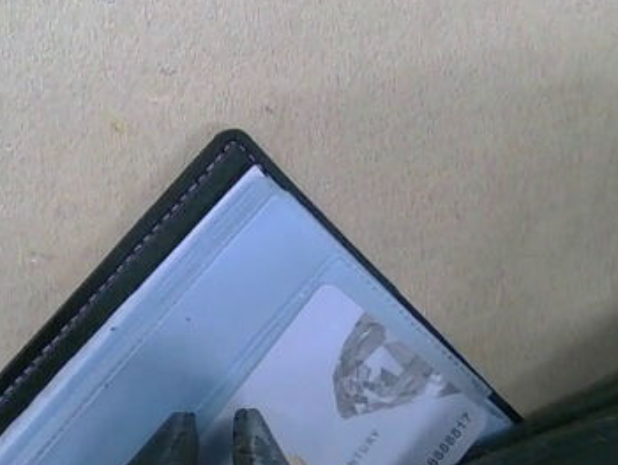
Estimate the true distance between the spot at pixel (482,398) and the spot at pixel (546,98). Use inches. 3 inches
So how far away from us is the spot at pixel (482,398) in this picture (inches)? 7 inches
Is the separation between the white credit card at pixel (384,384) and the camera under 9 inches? yes
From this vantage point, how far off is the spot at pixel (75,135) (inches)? 6 inches
